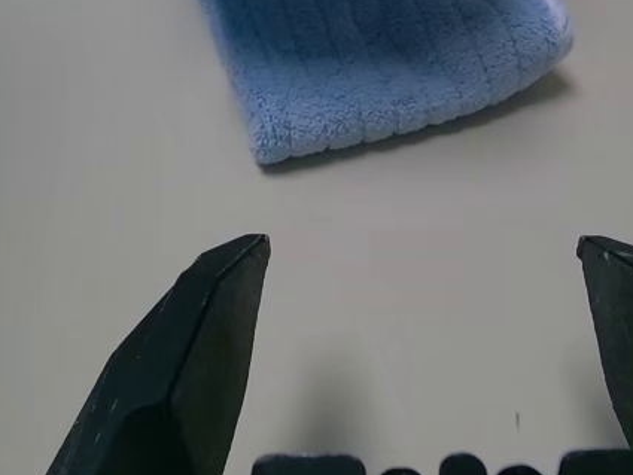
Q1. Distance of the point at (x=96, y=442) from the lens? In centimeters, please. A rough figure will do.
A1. 7 cm.

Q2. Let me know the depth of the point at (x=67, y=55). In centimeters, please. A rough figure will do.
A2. 23 cm.

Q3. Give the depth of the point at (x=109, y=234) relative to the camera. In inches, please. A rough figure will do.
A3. 7 in.

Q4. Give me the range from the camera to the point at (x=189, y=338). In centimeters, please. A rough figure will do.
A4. 9 cm.

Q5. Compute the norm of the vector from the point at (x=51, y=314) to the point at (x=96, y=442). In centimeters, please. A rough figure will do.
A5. 11 cm.

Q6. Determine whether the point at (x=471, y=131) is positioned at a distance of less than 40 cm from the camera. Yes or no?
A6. Yes.

